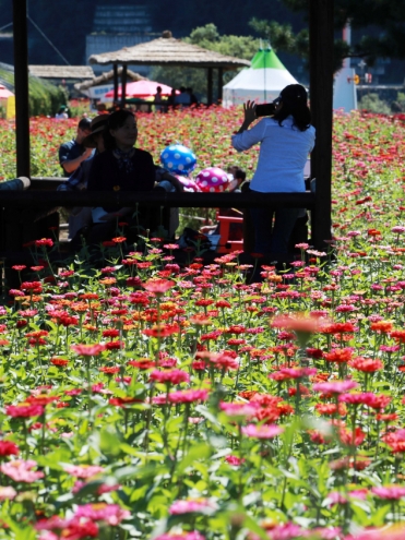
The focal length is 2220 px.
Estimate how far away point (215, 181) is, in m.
17.266
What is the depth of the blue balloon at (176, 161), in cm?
1710.9
